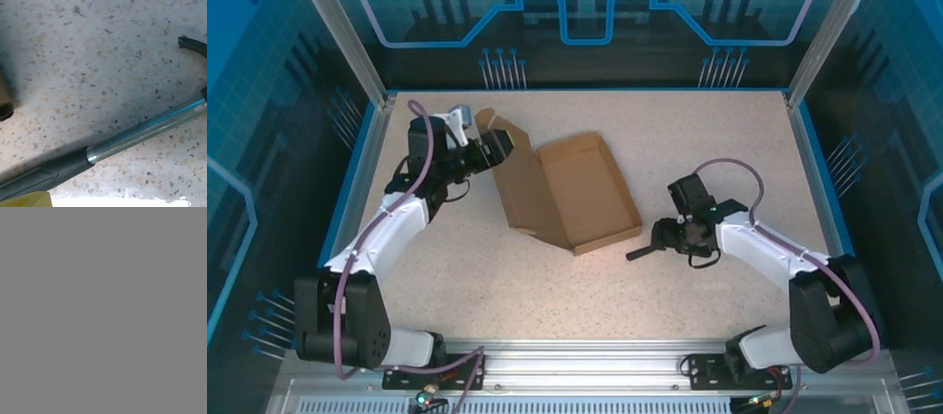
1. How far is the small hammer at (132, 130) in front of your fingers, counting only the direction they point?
1.5 inches
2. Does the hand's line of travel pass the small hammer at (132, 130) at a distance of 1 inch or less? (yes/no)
yes
